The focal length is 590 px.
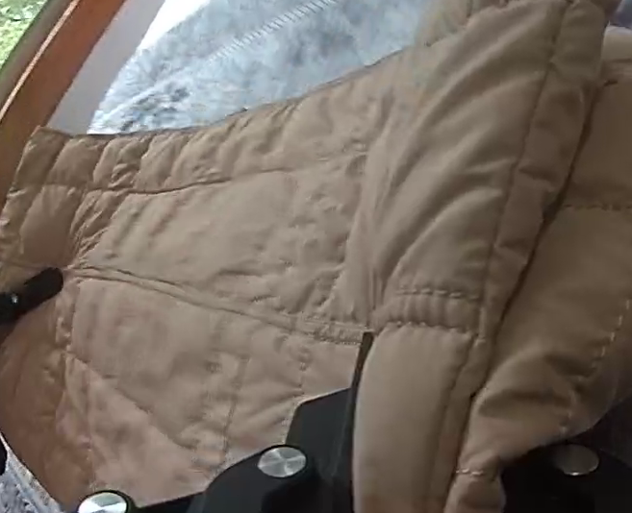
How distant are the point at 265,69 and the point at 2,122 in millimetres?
1340

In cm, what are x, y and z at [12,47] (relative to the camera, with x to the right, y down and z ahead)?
(-96.0, -59.8, 155.9)

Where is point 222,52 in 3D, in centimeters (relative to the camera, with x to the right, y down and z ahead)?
(-10.5, -21.3, 59.7)

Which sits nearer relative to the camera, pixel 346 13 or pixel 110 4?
pixel 346 13

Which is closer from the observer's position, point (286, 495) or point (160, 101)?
point (286, 495)

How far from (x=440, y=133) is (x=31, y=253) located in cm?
40.0

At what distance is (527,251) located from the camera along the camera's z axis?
9.0 centimetres

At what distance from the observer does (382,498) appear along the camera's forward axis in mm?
78

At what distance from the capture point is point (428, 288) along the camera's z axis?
90 millimetres

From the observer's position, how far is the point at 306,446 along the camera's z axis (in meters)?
0.09

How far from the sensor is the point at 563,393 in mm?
80

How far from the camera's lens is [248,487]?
0.08m

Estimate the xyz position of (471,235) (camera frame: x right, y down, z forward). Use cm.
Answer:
(2.4, -0.3, 8.8)

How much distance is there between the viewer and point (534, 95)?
92 mm

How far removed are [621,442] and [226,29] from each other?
1.983 feet

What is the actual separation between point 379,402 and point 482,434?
0.02 meters

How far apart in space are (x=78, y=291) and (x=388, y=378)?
32.7cm

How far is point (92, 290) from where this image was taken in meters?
0.35

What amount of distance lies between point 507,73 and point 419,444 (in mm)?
64

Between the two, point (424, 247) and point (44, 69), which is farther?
point (44, 69)

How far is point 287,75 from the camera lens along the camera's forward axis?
453mm

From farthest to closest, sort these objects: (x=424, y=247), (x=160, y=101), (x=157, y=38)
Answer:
1. (x=157, y=38)
2. (x=160, y=101)
3. (x=424, y=247)

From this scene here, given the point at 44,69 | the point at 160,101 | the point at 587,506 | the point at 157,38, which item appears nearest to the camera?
the point at 587,506
